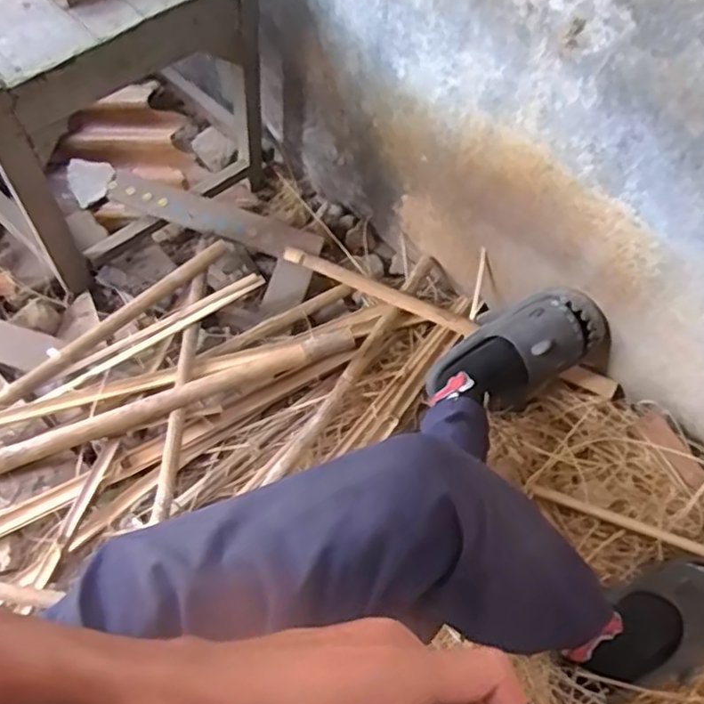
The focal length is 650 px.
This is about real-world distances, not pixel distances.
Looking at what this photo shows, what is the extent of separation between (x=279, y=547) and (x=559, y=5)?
0.627 meters

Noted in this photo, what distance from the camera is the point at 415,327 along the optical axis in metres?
1.118

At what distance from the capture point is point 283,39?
1.074 metres

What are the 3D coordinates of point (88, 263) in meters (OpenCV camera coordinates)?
(-0.449, -0.146, 1.117)

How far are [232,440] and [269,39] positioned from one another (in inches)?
25.58

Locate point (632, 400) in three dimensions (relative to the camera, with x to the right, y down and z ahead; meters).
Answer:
(0.443, 0.081, 1.013)

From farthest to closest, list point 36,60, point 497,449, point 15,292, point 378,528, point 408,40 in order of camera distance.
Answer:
point 15,292 > point 497,449 > point 408,40 > point 36,60 > point 378,528

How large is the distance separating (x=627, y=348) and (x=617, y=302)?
0.083m

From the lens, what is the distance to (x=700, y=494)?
2.987 feet

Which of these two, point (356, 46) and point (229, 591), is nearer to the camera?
point (229, 591)

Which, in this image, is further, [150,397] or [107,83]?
[150,397]

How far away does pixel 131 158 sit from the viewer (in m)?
1.299

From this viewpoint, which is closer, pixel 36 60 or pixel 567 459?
pixel 36 60

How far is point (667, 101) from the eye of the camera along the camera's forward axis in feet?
2.281

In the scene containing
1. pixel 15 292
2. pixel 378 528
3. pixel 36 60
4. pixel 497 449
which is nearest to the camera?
pixel 378 528

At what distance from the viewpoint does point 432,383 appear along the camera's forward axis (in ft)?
3.457

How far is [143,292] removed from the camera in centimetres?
106.2

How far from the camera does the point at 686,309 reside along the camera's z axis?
848mm

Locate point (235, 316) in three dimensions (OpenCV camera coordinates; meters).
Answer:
(-0.198, -0.056, 1.108)

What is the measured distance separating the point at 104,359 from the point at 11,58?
0.420m

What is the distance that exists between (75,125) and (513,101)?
84.6cm

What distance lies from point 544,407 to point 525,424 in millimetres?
45

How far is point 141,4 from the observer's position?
857 mm
